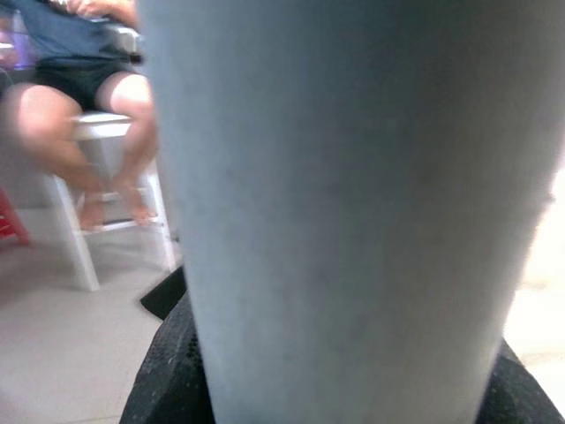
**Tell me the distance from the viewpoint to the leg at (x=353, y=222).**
1.8 in

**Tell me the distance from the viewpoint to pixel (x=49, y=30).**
36.6 in

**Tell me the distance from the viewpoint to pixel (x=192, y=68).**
1.8 in

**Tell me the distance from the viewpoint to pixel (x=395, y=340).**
2.2 in

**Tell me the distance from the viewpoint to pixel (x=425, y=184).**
1.8 in

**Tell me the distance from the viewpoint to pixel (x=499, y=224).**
2.0 in

